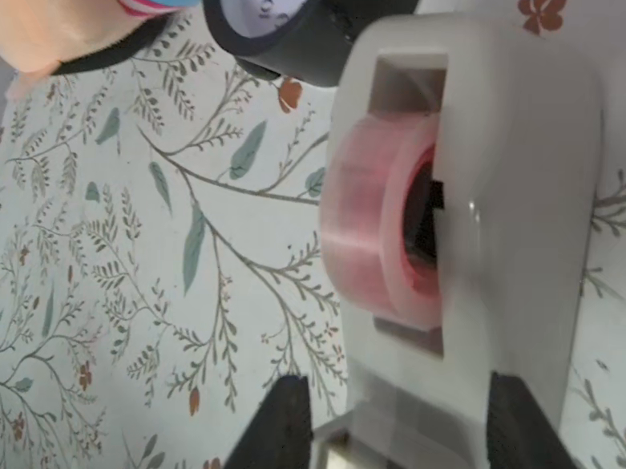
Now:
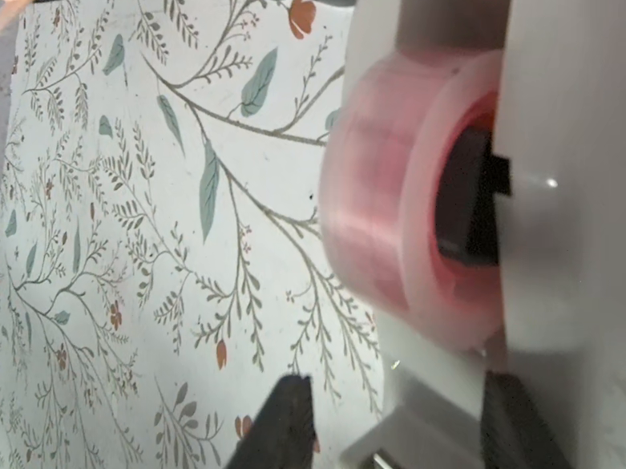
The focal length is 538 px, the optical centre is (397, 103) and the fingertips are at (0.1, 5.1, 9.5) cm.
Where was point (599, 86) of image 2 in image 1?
[505, 136]
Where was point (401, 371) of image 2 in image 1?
[365, 372]
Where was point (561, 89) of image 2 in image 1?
[485, 139]
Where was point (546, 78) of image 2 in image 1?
[473, 131]
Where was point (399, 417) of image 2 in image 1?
[363, 409]
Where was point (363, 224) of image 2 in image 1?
[352, 241]
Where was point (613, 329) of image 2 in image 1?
[528, 328]
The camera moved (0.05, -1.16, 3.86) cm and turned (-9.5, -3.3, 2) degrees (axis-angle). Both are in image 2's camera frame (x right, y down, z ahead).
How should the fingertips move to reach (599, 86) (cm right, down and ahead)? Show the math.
Match in image 1: (505, 136)
Lens distortion: small
Without the rotation = (505, 136) rotated by (9.5, 3.3, -2) degrees = (538, 42)
Disparity in x = 538 − 599 = -61 px
Pixels from centre = 538 − 397 = 141 px
Depth = (focal length × move right − pixels from centre × move ahead) / disparity = (538 × 0.05 − 141 × 3.86) / (-61) = (26.9 − 544.26) / (-61) = -517.36 / (-61) = 8.5 cm
Right of the camera = (x − centre x) × depth / focal length = (599 − 397) × 8.5 / 538 = 3.2 cm
Down from the camera = (y − centre y) × depth / focal length = (86 − 103) × 8.5 / 538 = -0.3 cm
Offset = (right, down, depth) − fingertips = (3.2, -0.3, 8.5) − (0.1, 5.1, 9.5) = (3.1, -5.4, -1.0) cm
Between the fingers? no
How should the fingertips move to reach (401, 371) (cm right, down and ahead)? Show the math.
Match in image 1: (365, 372)
Lens distortion: small
Without the rotation = (365, 372) rotated by (9.5, 3.3, -2) degrees = (404, 268)
Disparity in y = 268 − 371 = -103 px
Pixels from centre = 268 − 103 = 165 px
Depth = (focal length × move down − pixels from centre × move ahead) / disparity = (538 × (-1.16) − 165 × 3.86) / (-103) = (-624.08 − 636.9) / (-103) = -1260.98 / (-103) = 12.2 cm
Right of the camera ≈ 0.1 cm
Down from the camera ≈ 5.7 cm
Offset = (right, down, depth) − fingertips = (0.1, 5.7, 12.2) − (0.1, 5.1, 9.5) = (0.0, 0.6, 2.7) cm
Between the fingers? no
